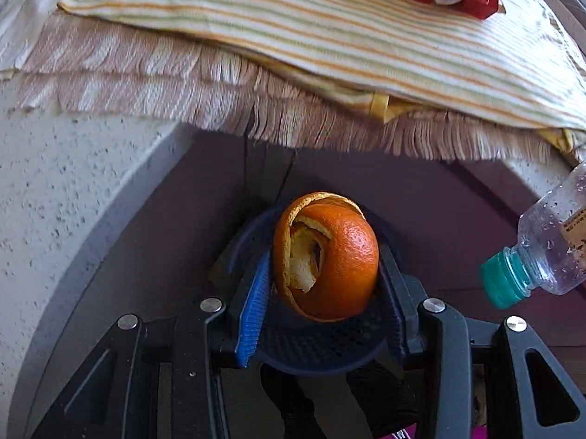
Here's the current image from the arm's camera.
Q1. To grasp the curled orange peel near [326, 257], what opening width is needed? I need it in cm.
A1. About 3.9 cm

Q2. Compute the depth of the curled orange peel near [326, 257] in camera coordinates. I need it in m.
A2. About 0.098 m

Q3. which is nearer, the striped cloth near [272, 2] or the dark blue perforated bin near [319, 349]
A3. The striped cloth

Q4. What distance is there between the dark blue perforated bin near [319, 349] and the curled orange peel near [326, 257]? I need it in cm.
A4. About 37.5 cm

